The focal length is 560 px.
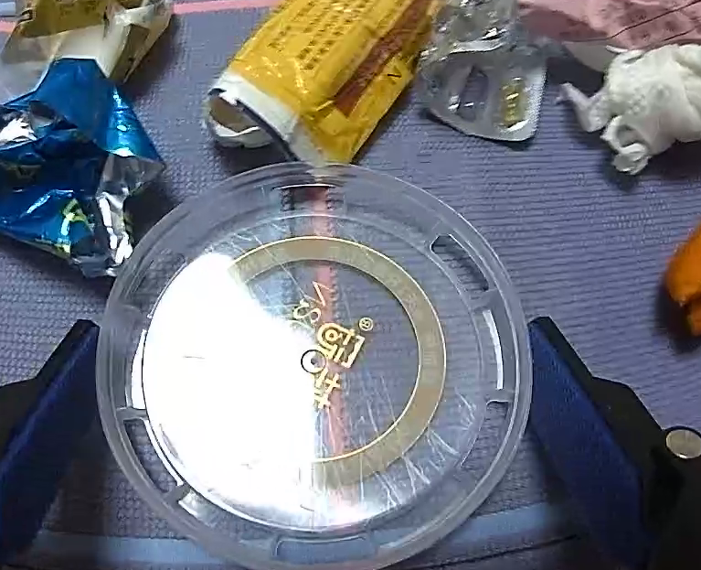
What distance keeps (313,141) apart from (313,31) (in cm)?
2.8

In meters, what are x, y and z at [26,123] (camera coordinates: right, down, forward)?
(-0.074, -0.035, 0.110)

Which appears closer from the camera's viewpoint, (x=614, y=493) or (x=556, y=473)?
(x=614, y=493)

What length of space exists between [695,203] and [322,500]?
13.1cm

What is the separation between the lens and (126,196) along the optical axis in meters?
0.122

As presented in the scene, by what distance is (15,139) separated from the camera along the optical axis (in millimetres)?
110

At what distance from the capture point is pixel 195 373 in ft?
0.384

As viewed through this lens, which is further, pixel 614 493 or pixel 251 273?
pixel 251 273

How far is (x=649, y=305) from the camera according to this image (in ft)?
0.432

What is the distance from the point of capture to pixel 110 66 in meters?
0.131

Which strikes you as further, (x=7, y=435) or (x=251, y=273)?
(x=251, y=273)

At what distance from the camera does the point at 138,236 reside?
0.130 metres

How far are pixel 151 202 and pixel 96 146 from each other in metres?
0.023

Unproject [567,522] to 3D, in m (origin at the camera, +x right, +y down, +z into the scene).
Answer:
(0.047, 0.053, 0.109)

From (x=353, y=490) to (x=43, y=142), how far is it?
10.1 cm

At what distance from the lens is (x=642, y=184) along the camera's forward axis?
0.147 metres

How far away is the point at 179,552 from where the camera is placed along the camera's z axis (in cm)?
10.3

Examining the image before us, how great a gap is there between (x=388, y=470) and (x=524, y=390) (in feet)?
0.107

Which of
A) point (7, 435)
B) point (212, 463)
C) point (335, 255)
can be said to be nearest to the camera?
point (7, 435)

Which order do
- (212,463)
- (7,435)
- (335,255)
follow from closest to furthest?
(7,435) → (212,463) → (335,255)

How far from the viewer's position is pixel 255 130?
0.406 feet

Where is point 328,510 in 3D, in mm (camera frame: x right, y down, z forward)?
(-4, 46, 108)

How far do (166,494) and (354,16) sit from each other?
0.396ft
